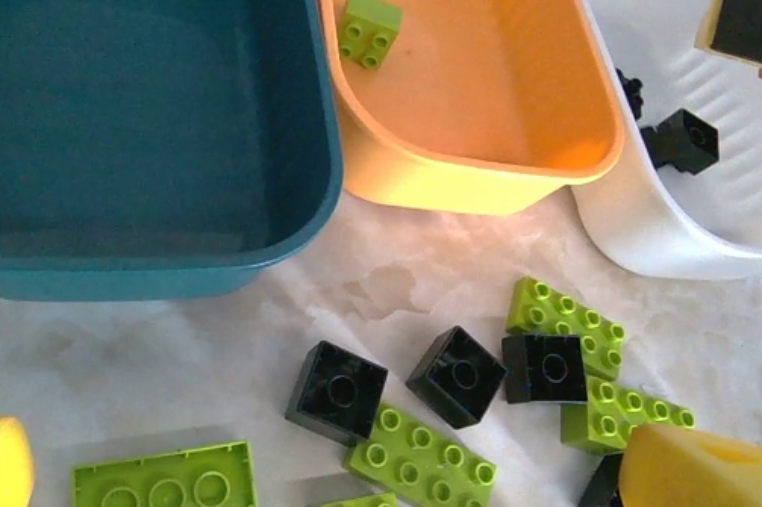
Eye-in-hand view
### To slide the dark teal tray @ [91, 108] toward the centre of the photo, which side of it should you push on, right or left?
Left

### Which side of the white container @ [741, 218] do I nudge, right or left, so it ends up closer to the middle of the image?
Right

